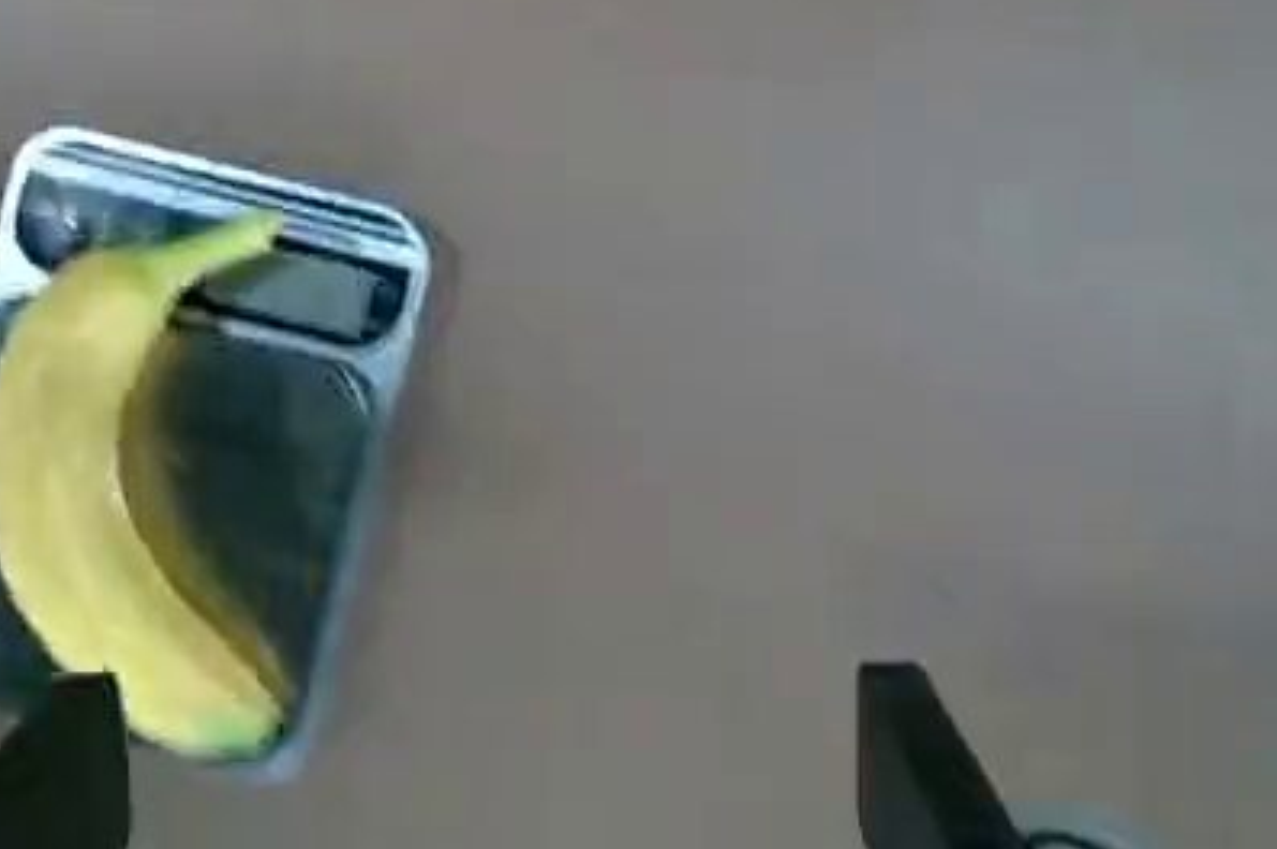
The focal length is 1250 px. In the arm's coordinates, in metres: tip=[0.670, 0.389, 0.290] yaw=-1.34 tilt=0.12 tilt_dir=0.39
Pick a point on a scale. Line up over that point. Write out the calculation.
Scale: at (291, 348)
Spot straight below the gripper: (565, 398)
Error right in the image ≈ -0.091 m
Error up in the image ≈ 0.020 m
Image right, in the arm's axes = (cos(yaw), sin(yaw)) = (cos(-1.34), sin(-1.34)) = (0.229, -0.973)
Image up, in the arm's axes = (-sin(yaw), cos(yaw)) = (0.973, 0.229)
Move = error right * image right + error up * image up = -0.091 * (0.229, -0.973) + 0.020 * (0.973, 0.229) = (-0.001, 0.093) m
Target = tip + move = (0.670, 0.389) + (-0.001, 0.093) = (0.669, 0.482) m
Length of the move = sqrt((-0.001)^2 + 0.093^2) = 0.093 m
Lined up before moving (within 0.02 m)? 0.093 >= 0.02, so no
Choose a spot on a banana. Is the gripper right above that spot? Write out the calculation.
Banana: at (110, 602)
Spot straight below the gripper: (565, 398)
Error right in the image ≈ -0.138 m
Error up in the image ≈ -0.054 m
Image right, in the arm's axes = (cos(yaw), sin(yaw)) = (cos(-1.34), sin(-1.34)) = (0.229, -0.973)
Image up, in the arm's axes = (-sin(yaw), cos(yaw)) = (0.973, 0.229)
Move = error right * image right + error up * image up = -0.138 * (0.229, -0.973) + (-0.054) * (0.973, 0.229) = (-0.084, 0.122) m
Target = tip + move = (0.670, 0.389) + (-0.084, 0.122) = (0.586, 0.511) m
Length of the move = sqrt((-0.084)^2 + 0.122^2) = 0.148 m
Lined up (within 0.02 m)? 0.148 >= 0.02, so no
